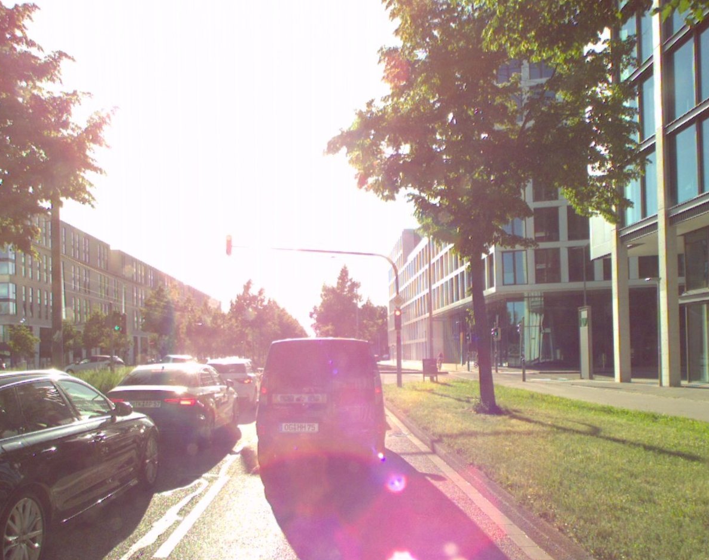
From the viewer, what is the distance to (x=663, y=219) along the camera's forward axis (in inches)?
1028

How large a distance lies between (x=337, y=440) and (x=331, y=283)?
6348cm

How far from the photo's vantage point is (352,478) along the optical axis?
7262 mm

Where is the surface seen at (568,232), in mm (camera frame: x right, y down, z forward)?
(17452, -3651, 49786)

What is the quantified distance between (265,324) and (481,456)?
61.8m

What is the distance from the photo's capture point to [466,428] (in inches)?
402

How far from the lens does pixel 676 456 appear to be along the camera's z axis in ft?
25.2

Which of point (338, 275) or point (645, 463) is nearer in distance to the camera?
point (645, 463)

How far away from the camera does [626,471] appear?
22.3 ft

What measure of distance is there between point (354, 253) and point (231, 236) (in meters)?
5.03

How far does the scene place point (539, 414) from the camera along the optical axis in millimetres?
13006

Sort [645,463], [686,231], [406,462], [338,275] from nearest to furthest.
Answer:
[645,463]
[406,462]
[686,231]
[338,275]

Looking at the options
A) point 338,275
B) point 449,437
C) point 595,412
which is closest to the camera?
point 449,437

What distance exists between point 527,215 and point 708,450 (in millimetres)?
7012

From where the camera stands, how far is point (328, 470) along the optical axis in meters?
7.42

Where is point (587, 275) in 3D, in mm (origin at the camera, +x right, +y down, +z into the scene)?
(15952, -130, 41324)

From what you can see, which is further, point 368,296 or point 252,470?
point 368,296

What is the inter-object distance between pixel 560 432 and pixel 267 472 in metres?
5.33

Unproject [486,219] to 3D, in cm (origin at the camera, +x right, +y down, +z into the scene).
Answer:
(297, -130, 1371)

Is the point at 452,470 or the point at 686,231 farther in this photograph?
the point at 686,231

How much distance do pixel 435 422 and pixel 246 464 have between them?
4.77 metres

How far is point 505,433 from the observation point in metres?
9.71

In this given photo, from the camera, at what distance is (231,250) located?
23.7 metres
